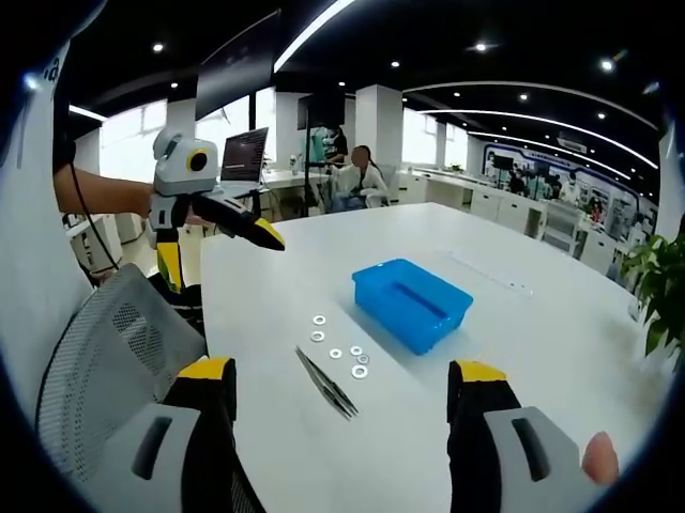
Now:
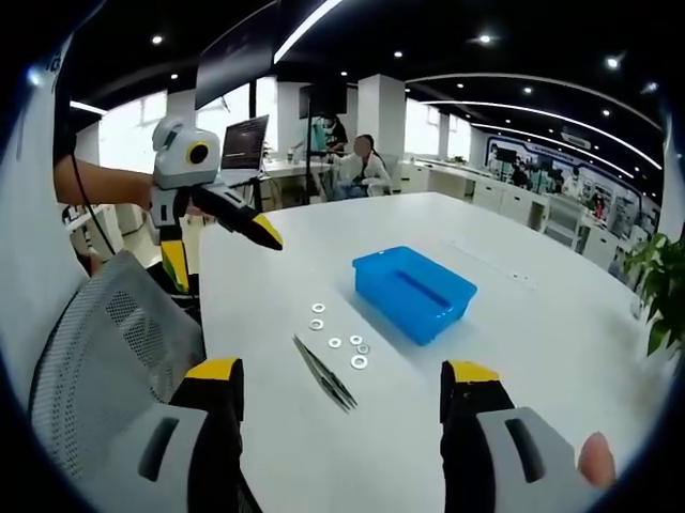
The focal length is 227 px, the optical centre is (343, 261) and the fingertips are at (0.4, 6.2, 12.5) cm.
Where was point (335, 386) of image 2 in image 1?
[336, 395]
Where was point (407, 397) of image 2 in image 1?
[406, 404]
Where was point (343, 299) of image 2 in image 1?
[342, 312]
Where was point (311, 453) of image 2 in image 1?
[314, 459]
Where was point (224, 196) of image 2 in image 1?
[224, 202]
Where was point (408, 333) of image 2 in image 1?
[406, 344]
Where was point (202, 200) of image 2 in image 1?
[202, 208]
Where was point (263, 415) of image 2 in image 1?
[266, 423]
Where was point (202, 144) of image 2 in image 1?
[202, 152]
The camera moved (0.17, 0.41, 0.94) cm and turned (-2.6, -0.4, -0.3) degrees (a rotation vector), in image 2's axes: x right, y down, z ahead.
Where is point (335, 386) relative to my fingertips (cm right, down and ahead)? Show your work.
Same point in image 1: (336, 395)
Lens distortion: too large to triangulate
Depth by eye ≈ 21.8 cm
Right of the camera ≈ -1.0 cm
Down from the camera ≈ 13.5 cm
Offset = (right, down, depth) − fingertips = (-1.0, 13.5, 21.8) − (0.4, 6.2, 12.5) = (-1.4, 7.3, 9.3) cm
Is that point where the fingertips would close? no
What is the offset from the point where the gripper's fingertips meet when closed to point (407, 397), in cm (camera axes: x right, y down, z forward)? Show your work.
Same point in image 1: (406, 404)
Lens distortion: too large to triangulate
Depth by eye ≈ 20.5 cm
Right of the camera ≈ 6.8 cm
Down from the camera ≈ 14.5 cm
Offset = (right, down, depth) − fingertips = (6.8, 14.5, 20.5) − (0.4, 6.2, 12.5) = (6.4, 8.3, 8.0) cm
Is that point where the fingertips would close? no
